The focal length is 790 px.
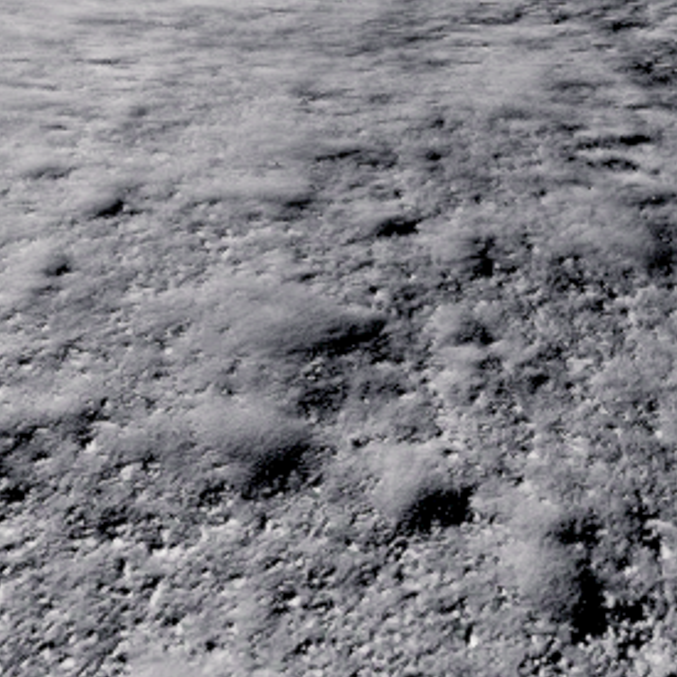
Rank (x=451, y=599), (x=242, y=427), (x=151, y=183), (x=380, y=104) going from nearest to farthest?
(x=451, y=599) → (x=242, y=427) → (x=151, y=183) → (x=380, y=104)

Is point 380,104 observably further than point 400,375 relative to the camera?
Yes

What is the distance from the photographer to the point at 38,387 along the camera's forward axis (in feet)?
20.0

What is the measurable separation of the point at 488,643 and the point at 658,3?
19.0m

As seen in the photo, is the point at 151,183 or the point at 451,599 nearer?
the point at 451,599

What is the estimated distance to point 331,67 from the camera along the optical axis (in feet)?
44.2

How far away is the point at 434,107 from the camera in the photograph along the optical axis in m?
12.7

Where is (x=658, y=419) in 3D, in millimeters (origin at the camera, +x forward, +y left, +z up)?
(7490, -2594, -642)

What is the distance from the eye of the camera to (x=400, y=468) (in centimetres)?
632

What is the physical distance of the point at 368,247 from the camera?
890 centimetres

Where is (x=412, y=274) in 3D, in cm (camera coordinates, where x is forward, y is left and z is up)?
(861, -71, 70)

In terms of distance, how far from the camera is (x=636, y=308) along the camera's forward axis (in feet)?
29.2

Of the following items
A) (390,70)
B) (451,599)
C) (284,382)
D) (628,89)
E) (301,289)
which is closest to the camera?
(451,599)

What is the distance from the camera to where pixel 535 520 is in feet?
20.4

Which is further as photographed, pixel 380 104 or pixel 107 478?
pixel 380 104

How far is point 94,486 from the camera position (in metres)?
5.47

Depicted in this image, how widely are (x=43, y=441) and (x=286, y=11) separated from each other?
1262 centimetres

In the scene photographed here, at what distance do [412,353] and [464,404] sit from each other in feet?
2.32

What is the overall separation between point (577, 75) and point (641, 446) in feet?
32.4

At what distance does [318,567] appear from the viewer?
543 cm

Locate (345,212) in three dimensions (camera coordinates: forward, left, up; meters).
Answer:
(9.44, -0.04, 1.50)

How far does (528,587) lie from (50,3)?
12.7 m

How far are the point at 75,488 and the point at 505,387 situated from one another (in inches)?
152
